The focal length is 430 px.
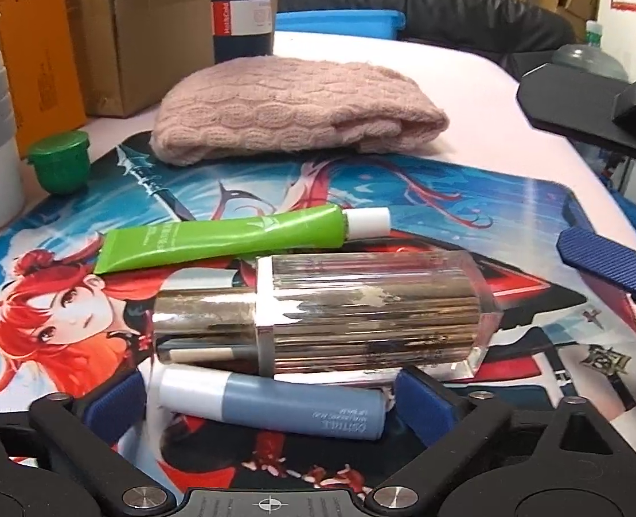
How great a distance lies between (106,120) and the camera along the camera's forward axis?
403 millimetres

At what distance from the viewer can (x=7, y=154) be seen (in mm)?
219

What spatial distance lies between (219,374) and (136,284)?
84 mm

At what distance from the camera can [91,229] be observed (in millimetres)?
231

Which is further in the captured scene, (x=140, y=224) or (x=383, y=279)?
(x=140, y=224)

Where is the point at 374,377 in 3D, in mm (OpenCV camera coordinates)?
(21, 43, 152)

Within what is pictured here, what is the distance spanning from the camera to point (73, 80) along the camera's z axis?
360mm

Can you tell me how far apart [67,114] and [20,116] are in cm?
6.2

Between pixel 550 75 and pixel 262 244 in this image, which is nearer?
pixel 550 75

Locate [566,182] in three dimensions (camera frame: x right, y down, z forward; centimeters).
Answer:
(21.5, -6.5, 31.9)

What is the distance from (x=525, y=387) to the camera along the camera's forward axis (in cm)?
15.9

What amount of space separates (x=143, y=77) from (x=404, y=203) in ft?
1.043

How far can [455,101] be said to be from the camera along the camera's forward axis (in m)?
0.491

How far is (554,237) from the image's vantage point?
0.250 meters

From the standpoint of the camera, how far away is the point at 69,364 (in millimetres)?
153

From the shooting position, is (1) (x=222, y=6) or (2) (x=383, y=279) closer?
(2) (x=383, y=279)

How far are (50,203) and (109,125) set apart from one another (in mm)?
171
